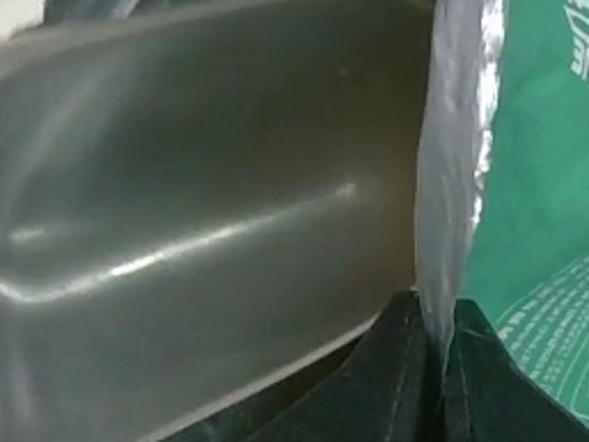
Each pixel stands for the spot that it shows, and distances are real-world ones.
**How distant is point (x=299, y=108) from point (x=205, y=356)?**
3.9 cm

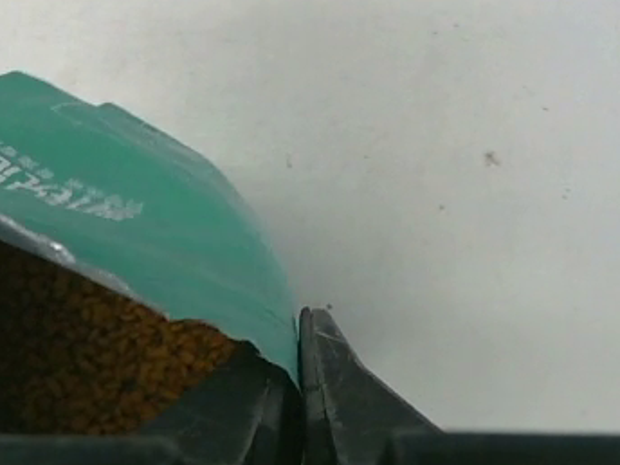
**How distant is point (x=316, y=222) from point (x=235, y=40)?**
13.8 cm

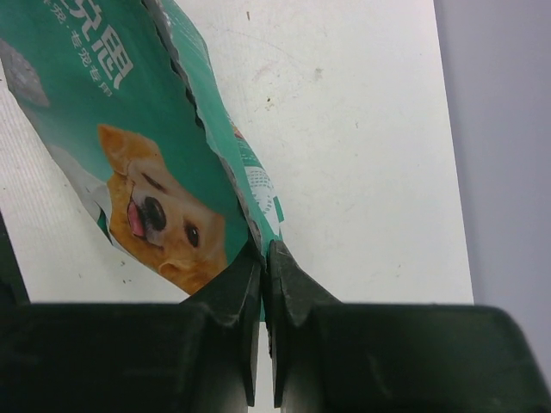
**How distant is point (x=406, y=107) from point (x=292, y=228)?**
29.2 cm

